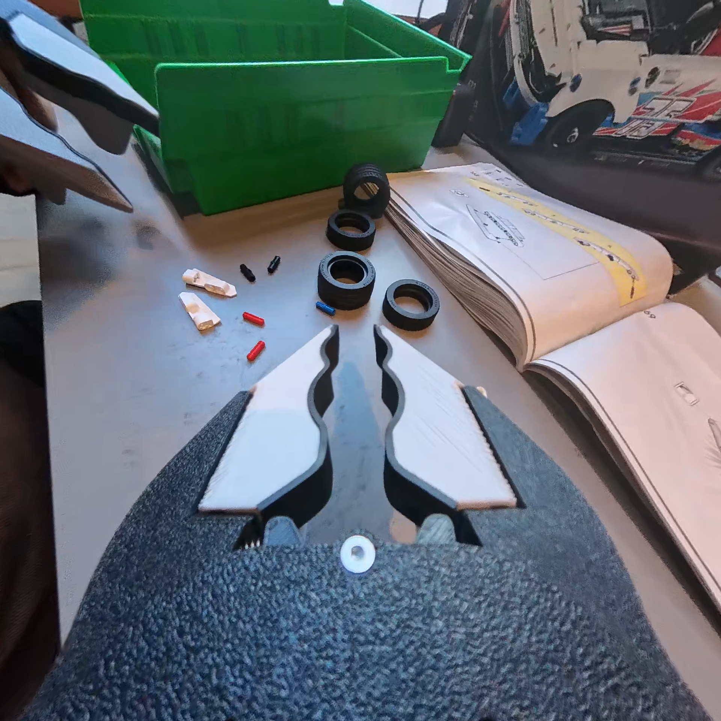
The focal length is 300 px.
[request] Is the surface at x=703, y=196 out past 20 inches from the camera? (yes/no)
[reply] no
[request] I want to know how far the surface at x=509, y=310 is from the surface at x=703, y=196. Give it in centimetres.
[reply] about 22.2 centimetres
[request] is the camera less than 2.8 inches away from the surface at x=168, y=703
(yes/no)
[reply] yes
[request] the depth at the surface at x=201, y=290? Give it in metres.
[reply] about 0.223 metres
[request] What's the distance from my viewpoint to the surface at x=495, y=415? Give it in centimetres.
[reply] about 8.6 centimetres
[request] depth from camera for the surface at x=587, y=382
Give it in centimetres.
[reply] about 19.1 centimetres
